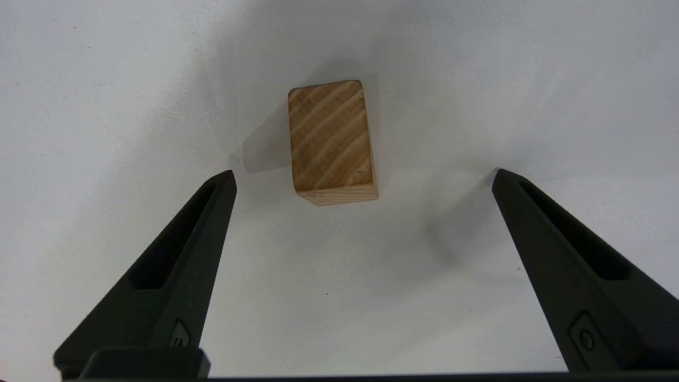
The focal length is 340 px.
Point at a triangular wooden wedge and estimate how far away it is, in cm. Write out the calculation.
Position in the image: (332, 142)
Edge pixels: (290, 150), (370, 138)
Size in pixels = √((370 − 290)² + (150 − 138)²) = 81 px
Real size ≈ 2.5 cm
Depth = focal length × real size ÷ size in pixels = 340 × 2.5 ÷ 81 = 10.5 cm
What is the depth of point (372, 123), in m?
0.118
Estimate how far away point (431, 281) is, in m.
0.162
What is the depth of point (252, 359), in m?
0.212
